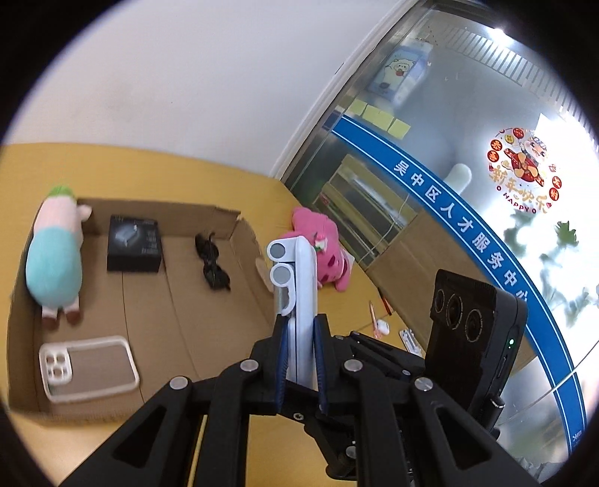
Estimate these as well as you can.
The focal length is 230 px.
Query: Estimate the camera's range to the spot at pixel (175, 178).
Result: around 0.584 m
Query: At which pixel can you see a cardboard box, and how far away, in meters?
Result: (149, 299), 0.301 m
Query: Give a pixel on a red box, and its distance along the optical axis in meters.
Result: not in frame
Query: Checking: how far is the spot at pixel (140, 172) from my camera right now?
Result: around 0.506 m
